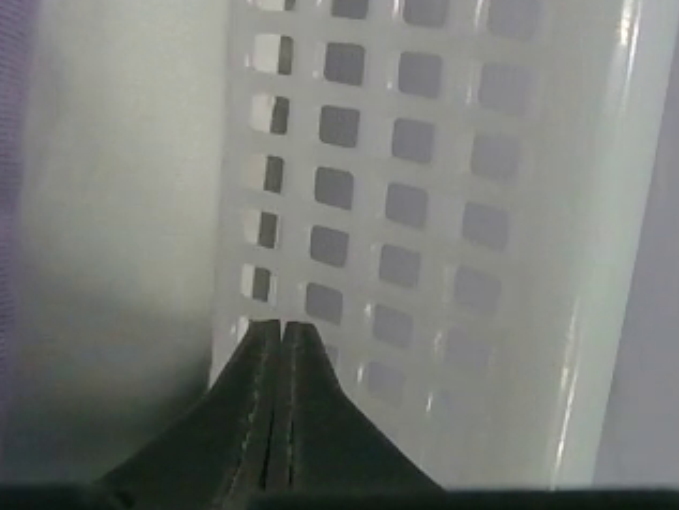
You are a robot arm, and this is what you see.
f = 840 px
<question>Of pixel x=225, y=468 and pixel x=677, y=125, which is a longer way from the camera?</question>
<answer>It's pixel x=677, y=125.</answer>
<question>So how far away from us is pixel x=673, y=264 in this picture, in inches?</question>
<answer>Looks like 7.6 in.</answer>
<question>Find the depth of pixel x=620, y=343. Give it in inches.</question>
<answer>Around 8.0 in.</answer>
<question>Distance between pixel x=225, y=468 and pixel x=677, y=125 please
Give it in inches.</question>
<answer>Around 5.6 in.</answer>
